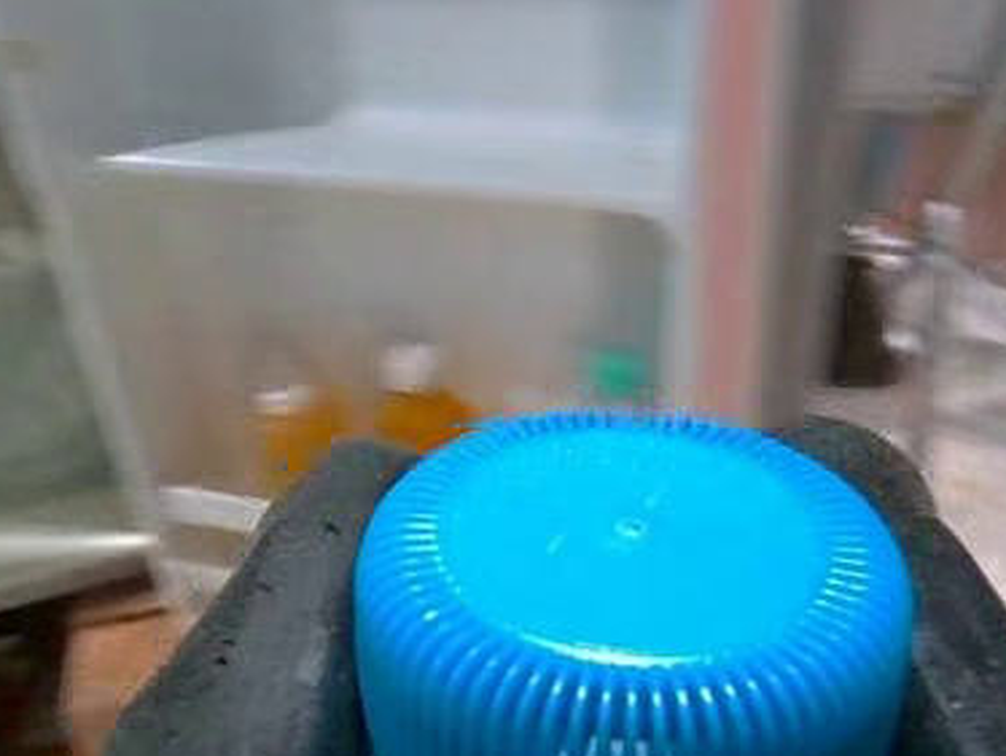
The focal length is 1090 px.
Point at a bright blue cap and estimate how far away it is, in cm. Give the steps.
Pixel: (630, 622)
Opposite edges: (361, 680), (902, 680)
Size in pixels = 902 - 361 = 541 px
Actual size ≈ 3.1 cm
Distance from the camera = focal length · actual size / size in pixels = 1090 · 3.1 / 541 = 6.2 cm
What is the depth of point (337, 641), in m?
0.066
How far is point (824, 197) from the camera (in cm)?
50.1
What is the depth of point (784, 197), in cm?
49.3
